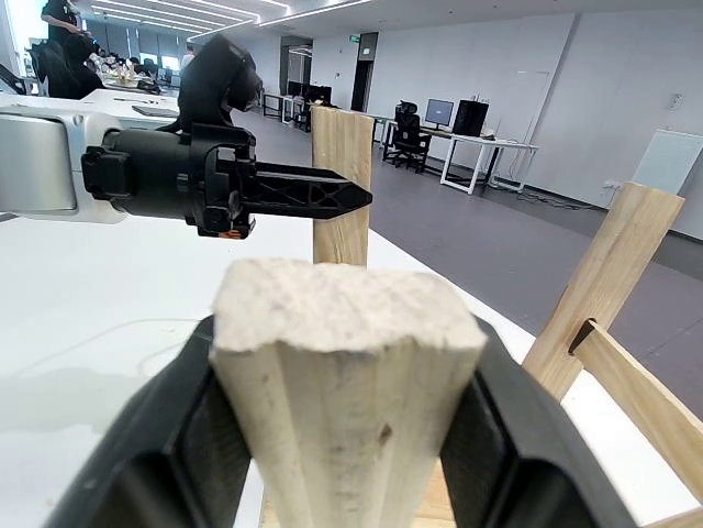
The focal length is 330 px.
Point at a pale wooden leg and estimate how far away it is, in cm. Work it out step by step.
Pixel: (345, 363)
Opposite edges: (224, 390), (455, 405)
Size in pixels = √((455 - 224)² + (405 - 390)²) = 231 px
Actual size ≈ 4.4 cm
Distance = focal length × actual size / size in pixels = 330 × 4.4 / 231 = 6.3 cm
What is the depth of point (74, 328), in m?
0.338
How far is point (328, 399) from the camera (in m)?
0.062
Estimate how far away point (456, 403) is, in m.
0.066
